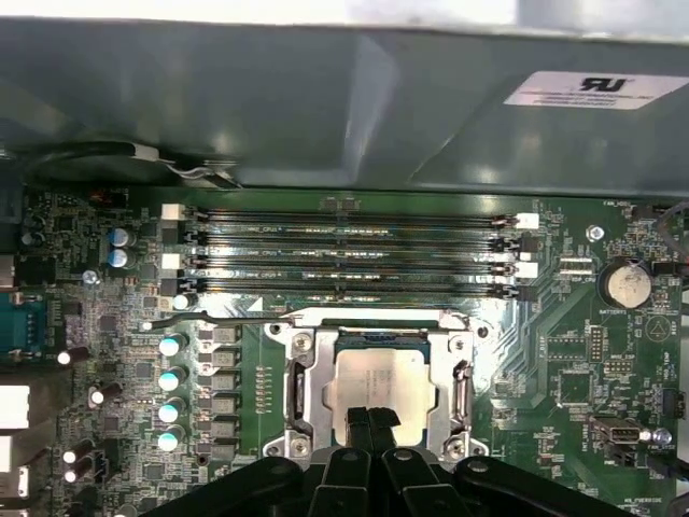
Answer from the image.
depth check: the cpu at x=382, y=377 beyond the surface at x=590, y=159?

Yes

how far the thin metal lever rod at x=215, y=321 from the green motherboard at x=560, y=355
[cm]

Approximately 15.9 centimetres

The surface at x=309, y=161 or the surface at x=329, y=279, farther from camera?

The surface at x=329, y=279

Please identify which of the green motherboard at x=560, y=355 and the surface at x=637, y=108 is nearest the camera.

The surface at x=637, y=108

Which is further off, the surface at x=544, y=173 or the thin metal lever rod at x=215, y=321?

The thin metal lever rod at x=215, y=321

